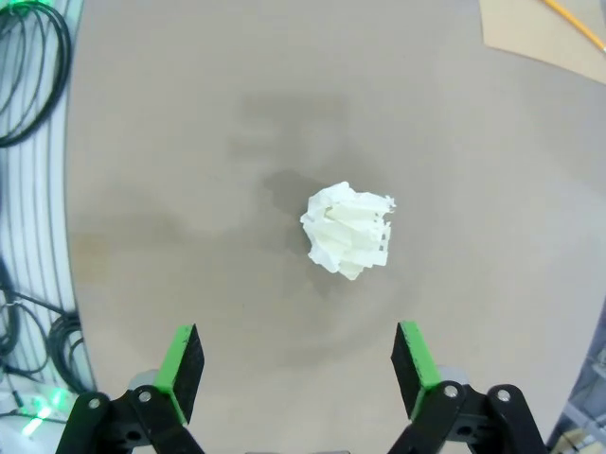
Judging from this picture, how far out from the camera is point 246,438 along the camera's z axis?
1.004 feet

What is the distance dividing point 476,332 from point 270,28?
0.327 metres

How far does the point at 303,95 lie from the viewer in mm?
243

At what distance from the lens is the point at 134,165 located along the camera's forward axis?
9.61 inches

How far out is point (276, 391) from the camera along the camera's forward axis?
0.295 m

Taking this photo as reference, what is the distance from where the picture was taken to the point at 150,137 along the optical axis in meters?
0.241

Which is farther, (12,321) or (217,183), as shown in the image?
(12,321)

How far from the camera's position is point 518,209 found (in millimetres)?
275

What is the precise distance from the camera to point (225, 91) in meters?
0.238

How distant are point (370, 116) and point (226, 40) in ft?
0.413

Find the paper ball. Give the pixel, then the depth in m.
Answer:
[347, 228], 0.238 m

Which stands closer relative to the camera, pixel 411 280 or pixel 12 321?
pixel 411 280

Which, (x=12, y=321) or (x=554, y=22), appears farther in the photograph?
(x=12, y=321)

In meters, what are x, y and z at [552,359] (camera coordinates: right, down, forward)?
(0.305, 0.154, 0.321)

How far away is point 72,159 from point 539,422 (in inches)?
24.76

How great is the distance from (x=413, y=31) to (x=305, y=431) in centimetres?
38.2

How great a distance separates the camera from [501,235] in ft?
0.914

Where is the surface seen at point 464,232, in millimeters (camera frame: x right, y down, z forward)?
(139, -1, 275)
